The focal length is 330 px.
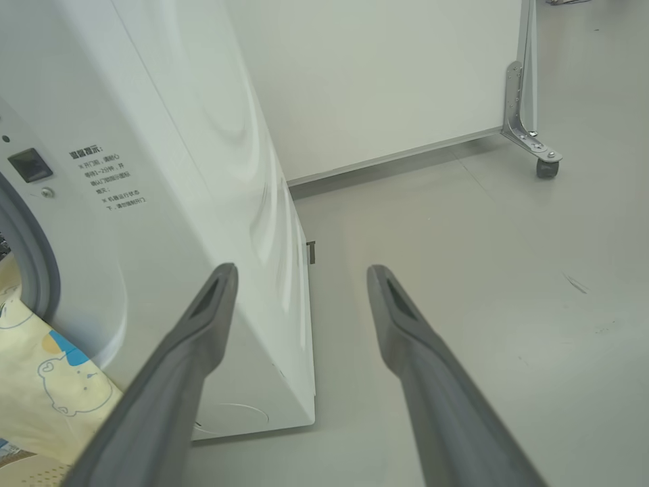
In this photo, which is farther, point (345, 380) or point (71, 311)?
point (345, 380)

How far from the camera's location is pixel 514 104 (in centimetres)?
82.7

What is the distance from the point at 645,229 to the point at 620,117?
44.9 centimetres

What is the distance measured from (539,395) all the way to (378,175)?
0.639 m

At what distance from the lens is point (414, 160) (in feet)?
3.158

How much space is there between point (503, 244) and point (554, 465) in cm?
36.9

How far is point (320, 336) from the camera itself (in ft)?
1.907

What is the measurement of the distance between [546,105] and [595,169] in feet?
1.209

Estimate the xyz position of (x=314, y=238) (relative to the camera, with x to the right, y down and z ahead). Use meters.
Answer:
(-0.028, -0.012, 0.795)

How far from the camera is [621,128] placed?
2.784 ft

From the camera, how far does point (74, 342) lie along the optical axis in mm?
314

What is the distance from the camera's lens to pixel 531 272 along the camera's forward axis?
1.950 ft

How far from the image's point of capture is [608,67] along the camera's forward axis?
44.26 inches

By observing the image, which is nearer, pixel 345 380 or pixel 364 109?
pixel 345 380

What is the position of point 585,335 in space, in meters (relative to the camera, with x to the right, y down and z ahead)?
(0.357, 0.127, 0.492)

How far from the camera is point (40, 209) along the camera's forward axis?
0.218 m

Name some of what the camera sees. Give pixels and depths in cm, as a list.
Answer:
- machine (161, 170): 19.7 cm
- caster wheel (546, 166): 75.8 cm
